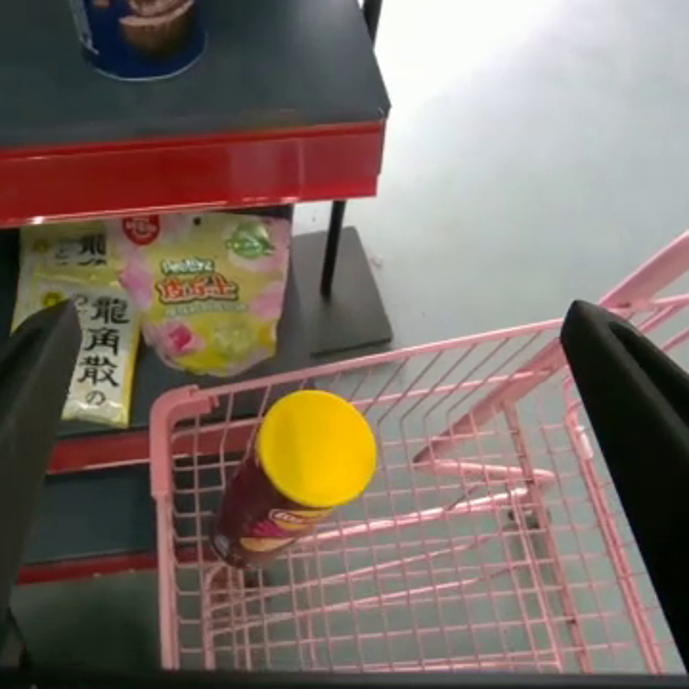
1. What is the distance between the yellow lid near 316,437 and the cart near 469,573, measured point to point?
~84.2 cm
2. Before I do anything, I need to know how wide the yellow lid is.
~6.6 cm
